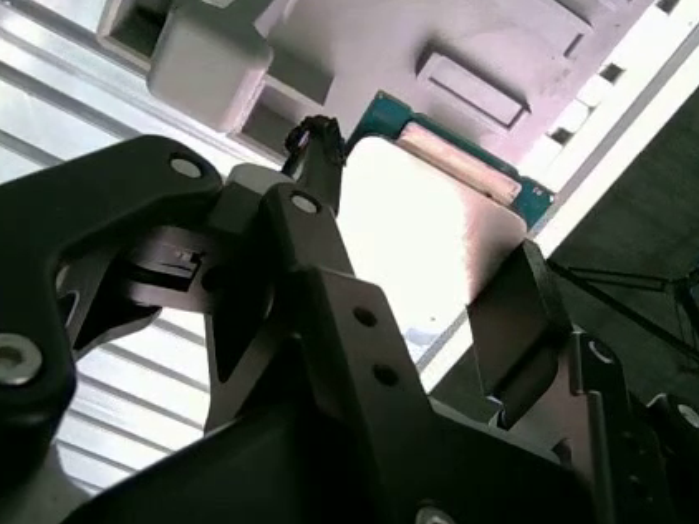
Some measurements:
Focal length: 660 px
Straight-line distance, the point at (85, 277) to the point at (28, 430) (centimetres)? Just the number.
3.1
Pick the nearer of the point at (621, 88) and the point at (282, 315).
point at (282, 315)
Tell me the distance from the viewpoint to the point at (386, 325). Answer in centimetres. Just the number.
8.8
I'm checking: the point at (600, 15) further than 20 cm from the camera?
yes
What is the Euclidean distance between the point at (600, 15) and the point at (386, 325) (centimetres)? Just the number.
26.9
